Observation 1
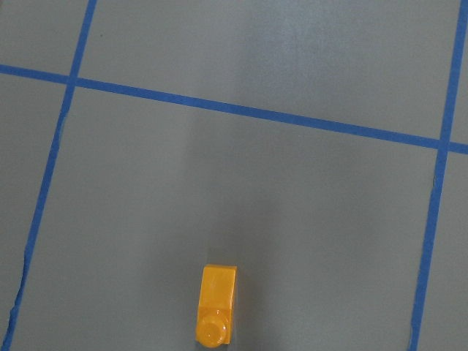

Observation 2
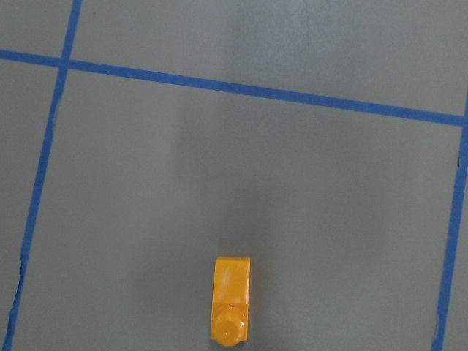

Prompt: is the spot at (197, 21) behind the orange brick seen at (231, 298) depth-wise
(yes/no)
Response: yes

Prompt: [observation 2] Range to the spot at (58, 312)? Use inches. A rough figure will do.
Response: It's roughly 13 inches from the lens.

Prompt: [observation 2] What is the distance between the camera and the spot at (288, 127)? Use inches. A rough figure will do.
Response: Estimated at 13 inches.

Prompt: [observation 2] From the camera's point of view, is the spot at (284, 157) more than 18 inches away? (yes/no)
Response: no

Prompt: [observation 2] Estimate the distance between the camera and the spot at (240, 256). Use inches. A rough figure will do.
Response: The spot at (240, 256) sits about 13 inches away.

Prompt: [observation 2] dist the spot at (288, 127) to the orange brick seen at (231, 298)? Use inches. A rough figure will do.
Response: Best guess: 7 inches.

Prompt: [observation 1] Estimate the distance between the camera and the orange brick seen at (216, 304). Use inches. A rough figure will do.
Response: Somewhere near 12 inches.

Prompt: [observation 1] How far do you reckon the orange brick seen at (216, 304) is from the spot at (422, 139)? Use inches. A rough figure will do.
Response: About 10 inches apart.

